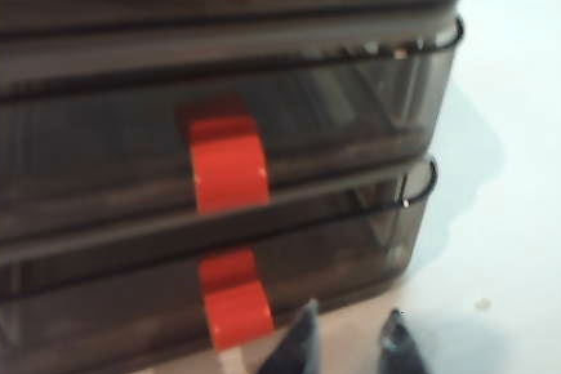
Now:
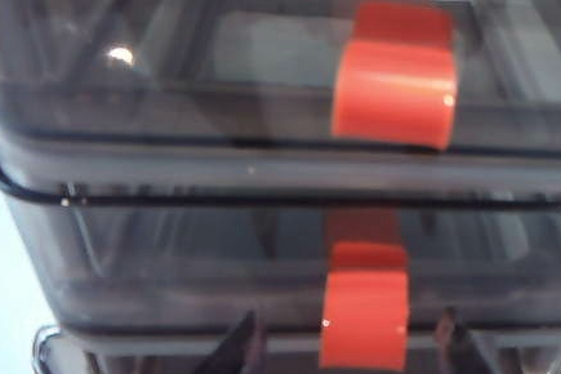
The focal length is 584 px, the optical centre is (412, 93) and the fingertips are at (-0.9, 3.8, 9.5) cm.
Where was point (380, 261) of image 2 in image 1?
[232, 130]
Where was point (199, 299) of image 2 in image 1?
[69, 203]
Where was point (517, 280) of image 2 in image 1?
[349, 140]
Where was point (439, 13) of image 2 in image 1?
out of view
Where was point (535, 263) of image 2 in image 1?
[361, 125]
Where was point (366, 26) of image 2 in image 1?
out of view
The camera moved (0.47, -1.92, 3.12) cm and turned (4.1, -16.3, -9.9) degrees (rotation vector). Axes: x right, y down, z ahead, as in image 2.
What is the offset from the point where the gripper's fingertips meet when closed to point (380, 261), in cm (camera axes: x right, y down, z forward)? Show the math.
Match in image 1: (232, 130)
Lens distortion: small
With the camera's turn undone = (232, 130) rotated by (-4.1, 16.3, 9.9) degrees = (395, 153)
Parallax in y = 153 − 261 = -108 px
Pixels from centre = 153 − 93 = 60 px
Depth = (focal length × move down − pixels from centre × move ahead) ÷ parallax = (584 × (-1.92) − 60 × 3.12) ÷ (-108) = (-1121.28 − 187.2) ÷ (-108) = -1308.48 ÷ (-108) = 12.1 cm
Right of the camera = (x − centre x) × depth ÷ focal length = (380 − 412) × 12.1 ÷ 584 = -0.7 cm
Down from the camera = (y − centre y) × depth ÷ focal length = (261 − 93) × 12.1 ÷ 584 = 3.5 cm
From the fingertips = (right, down, depth) − fingertips = (-0.7, 3.5, 12.1) − (-0.9, 3.8, 9.5) = (0.2, -0.3, 2.6) cm
Would closing now pinch that exact spot? no
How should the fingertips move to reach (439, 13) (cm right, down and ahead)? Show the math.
Match in image 1: out of view, so can't triangulate
Depth ≈ 8.8 cm
Right of the camera = (x − centre x) × depth ÷ focal length = (439 − 412) × 8.8 ÷ 584 = 0.4 cm
Down from the camera = (y − centre y) × depth ÷ focal length = (13 − 93) × 8.8 ÷ 584 = -1.2 cm
From the fingertips = (right, down, depth) − fingertips = (0.4, -1.2, 8.8) − (-0.9, 3.8, 9.5) = (1.3, -5.0, -0.7) cm
Would closing now pinch that exact spot? no
